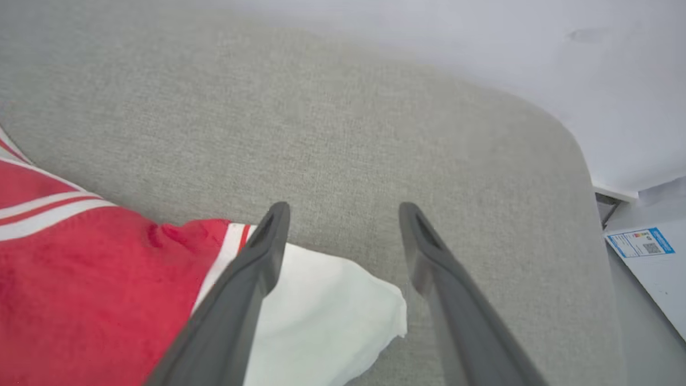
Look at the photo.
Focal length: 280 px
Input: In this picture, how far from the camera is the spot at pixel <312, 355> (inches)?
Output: ~6 inches
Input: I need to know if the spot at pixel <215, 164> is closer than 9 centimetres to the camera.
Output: no
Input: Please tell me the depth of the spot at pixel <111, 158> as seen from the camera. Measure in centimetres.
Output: ~18 centimetres
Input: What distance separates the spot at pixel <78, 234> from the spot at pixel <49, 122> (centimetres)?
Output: ~11 centimetres
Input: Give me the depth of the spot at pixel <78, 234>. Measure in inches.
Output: ~5 inches
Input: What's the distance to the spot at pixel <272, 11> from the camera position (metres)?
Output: ~0.41 metres
